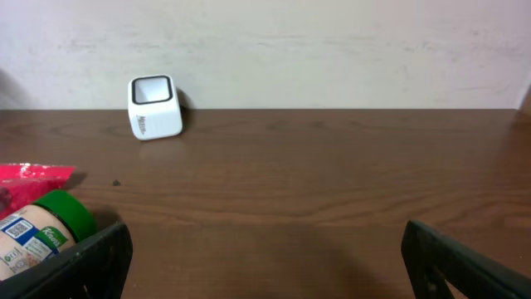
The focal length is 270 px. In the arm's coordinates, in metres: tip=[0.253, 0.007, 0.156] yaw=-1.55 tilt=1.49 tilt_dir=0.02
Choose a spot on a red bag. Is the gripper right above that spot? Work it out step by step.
Red bag: pixel (28, 179)
Going straight down, the gripper lands: below the picture
Error right in the picture ≈ -0.306 m
Error up in the picture ≈ 0.210 m
Picture right, in the arm's axes = (cos(yaw), sin(yaw)) = (cos(-1.55), sin(-1.55)) = (0.021, -1.000)
Picture up, in the arm's axes = (-sin(yaw), cos(yaw)) = (1.000, 0.021)
Move = error right · picture right + error up · picture up = -0.306 · (0.021, -1.000) + 0.210 · (1.000, 0.021) = (0.204, 0.310) m
Target = tip + move = (0.253, 0.007) + (0.204, 0.310) = (0.457, 0.317) m
Distance to move = √(0.204² + 0.310²) = 0.371 m
Lined up (within 0.02 m)? 0.371 ≥ 0.02, so no
